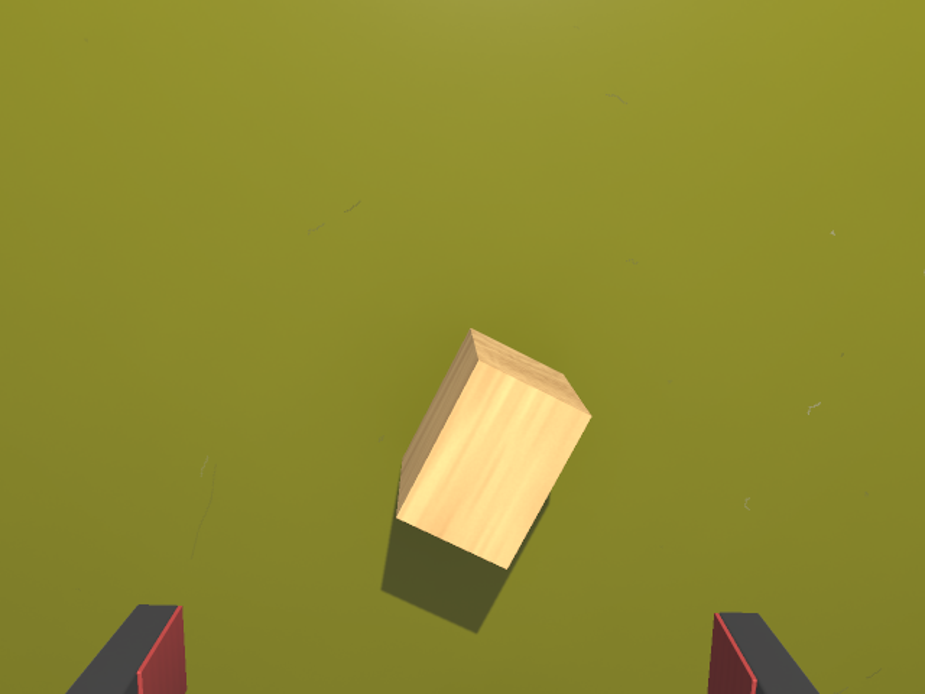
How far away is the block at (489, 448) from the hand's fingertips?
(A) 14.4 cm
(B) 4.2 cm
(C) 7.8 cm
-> (C)
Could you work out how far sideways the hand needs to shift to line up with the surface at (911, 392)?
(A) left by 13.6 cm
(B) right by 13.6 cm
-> (B)
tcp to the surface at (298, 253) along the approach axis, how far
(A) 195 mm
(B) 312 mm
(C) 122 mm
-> (C)
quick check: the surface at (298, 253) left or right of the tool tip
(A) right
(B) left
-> (B)
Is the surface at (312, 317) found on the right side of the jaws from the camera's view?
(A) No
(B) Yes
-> (A)
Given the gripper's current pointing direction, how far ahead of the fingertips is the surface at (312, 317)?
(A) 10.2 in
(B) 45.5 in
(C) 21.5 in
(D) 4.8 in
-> (D)
